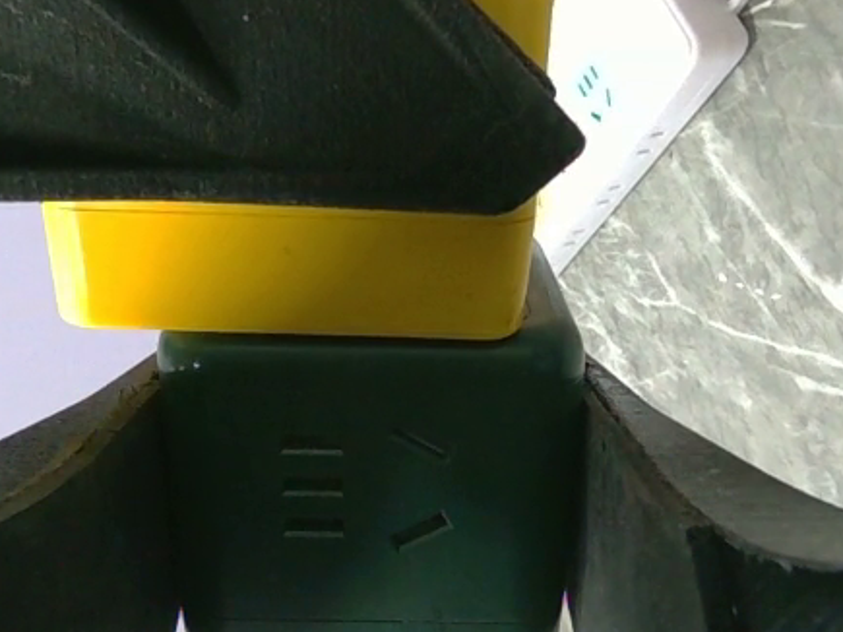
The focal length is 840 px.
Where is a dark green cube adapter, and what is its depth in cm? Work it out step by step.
Pixel: (376, 454)
Edges: (173, 496), (579, 465)
Apparent span = sqrt((579 - 173)^2 + (496 - 465)^2) = 407 px
Physical span ≈ 5.6 cm
Distance from the camera = focal length * physical span / apparent span = 840 * 5.6 / 407 = 11.6 cm
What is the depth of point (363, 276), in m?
0.10
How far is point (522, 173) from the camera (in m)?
0.09
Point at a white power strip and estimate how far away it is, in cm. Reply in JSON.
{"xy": [652, 39], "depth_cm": 32.6}
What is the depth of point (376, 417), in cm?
10.8
